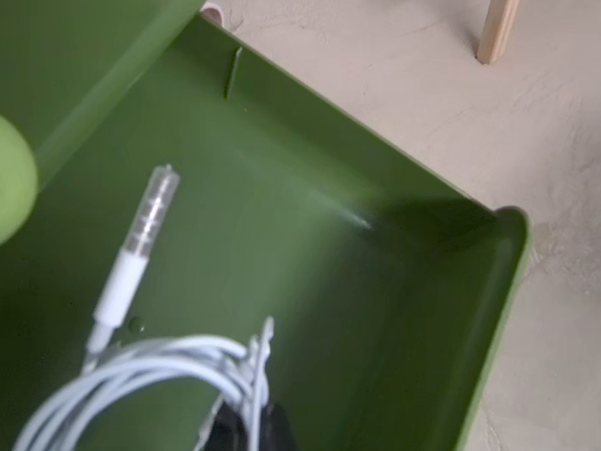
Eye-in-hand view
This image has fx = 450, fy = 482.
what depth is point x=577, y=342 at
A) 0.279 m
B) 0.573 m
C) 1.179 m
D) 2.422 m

A

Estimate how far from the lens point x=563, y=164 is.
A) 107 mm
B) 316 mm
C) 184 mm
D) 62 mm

B

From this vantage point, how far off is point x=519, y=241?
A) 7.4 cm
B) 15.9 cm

B

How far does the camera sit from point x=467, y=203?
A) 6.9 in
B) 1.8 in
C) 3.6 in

A

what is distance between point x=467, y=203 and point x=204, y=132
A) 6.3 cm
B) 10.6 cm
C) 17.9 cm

B

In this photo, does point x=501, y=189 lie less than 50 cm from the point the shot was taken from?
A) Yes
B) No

A

